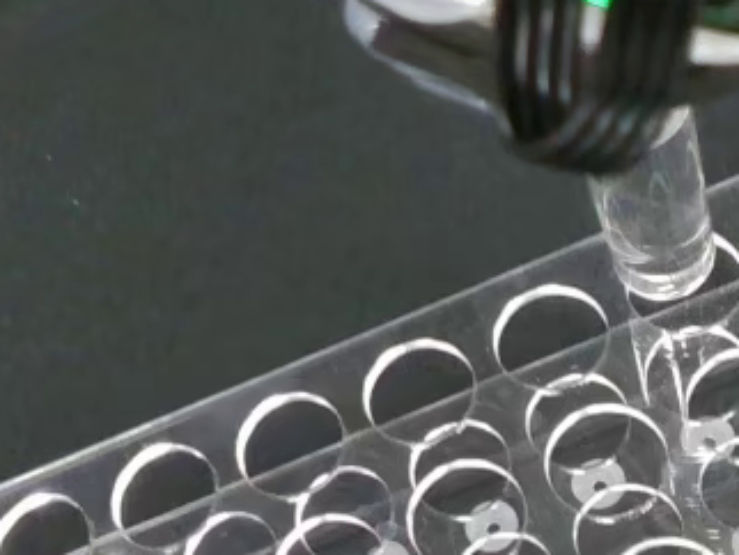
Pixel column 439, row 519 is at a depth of 28.8 cm.
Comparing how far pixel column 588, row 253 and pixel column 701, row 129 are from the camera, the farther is pixel column 701, row 129.
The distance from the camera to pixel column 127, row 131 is 37.4 cm.
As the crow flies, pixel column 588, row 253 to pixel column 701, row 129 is 10.3 cm.
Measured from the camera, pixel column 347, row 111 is 35.8 cm away.
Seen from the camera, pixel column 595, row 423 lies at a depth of 28.6 cm.
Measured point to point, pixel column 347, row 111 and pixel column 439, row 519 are 11.8 cm apart.
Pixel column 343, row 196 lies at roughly 34.6 cm from the camera.
